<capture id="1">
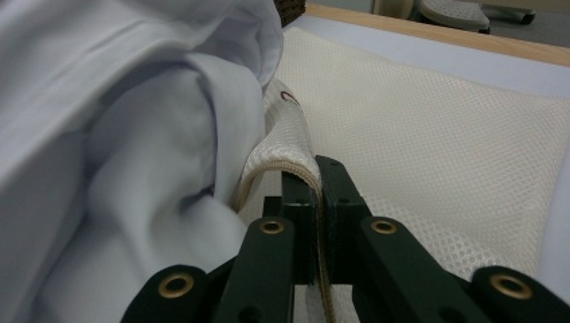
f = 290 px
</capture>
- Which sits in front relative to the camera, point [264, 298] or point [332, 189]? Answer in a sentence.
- Between point [264, 298] and point [332, 189], the lens is nearest to point [264, 298].
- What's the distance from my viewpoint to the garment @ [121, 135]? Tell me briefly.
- The camera depth at the garment @ [121, 135] is 9.3 centimetres.
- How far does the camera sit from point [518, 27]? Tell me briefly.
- In camera coordinates, point [518, 27] has a depth of 145.4 centimetres.
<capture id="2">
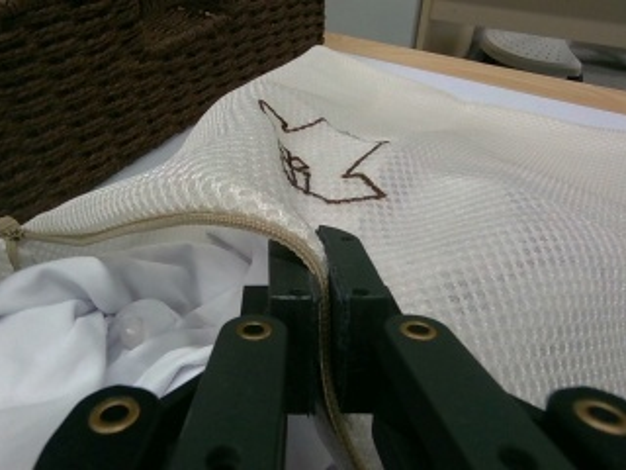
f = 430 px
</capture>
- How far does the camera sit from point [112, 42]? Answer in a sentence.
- Seen from the camera, point [112, 42] lies at a depth of 25.1 centimetres.
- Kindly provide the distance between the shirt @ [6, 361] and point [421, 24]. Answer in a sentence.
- The 3D distance between the shirt @ [6, 361] and point [421, 24] comes to 148.2 centimetres.
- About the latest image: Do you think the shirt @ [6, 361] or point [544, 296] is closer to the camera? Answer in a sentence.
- When the shirt @ [6, 361] and point [544, 296] are compared by distance to the camera, the closer is the shirt @ [6, 361].
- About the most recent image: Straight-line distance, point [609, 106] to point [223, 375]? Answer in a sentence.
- A string stretched from point [609, 106] to point [223, 375] would measure 42.4 centimetres.
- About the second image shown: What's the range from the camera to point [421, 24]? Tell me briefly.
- The depth of point [421, 24] is 135.0 centimetres.
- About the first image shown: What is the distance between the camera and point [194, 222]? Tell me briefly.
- The camera sees point [194, 222] at a depth of 10.5 centimetres.
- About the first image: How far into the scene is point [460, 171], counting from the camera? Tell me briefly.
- The image puts point [460, 171] at a depth of 20.6 centimetres.
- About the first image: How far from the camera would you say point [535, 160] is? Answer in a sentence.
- As far as I can tell, point [535, 160] is 20.6 centimetres from the camera.
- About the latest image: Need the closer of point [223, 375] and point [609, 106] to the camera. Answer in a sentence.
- Between point [223, 375] and point [609, 106], the one that comes first in depth is point [223, 375].
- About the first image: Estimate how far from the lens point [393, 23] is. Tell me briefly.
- The distance between the lens and point [393, 23] is 41.8 centimetres.
